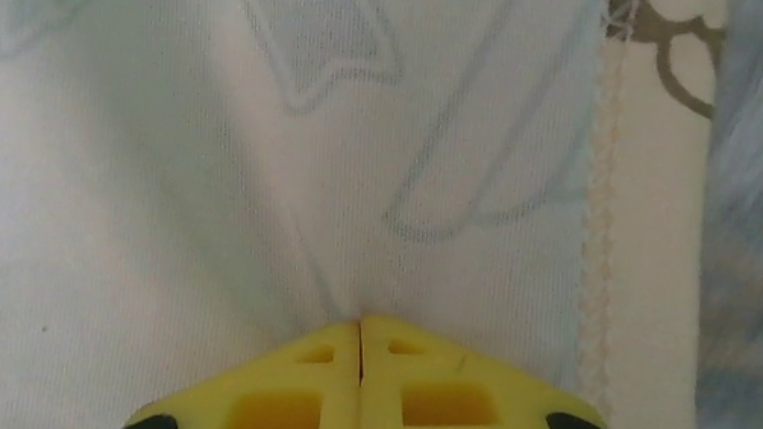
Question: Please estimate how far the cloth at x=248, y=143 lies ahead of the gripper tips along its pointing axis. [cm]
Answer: 1.1 centimeters

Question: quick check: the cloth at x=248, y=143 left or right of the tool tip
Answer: Left

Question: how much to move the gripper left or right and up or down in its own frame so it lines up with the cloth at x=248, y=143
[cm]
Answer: Left 1.7 centimeters; up 3.1 centimeters

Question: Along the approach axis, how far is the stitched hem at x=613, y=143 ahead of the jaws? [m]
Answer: 0.007 meters

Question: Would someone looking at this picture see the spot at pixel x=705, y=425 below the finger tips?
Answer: Yes

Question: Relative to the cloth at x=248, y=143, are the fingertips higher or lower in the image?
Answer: Lower

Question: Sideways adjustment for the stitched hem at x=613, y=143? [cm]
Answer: Right 3.6 centimeters

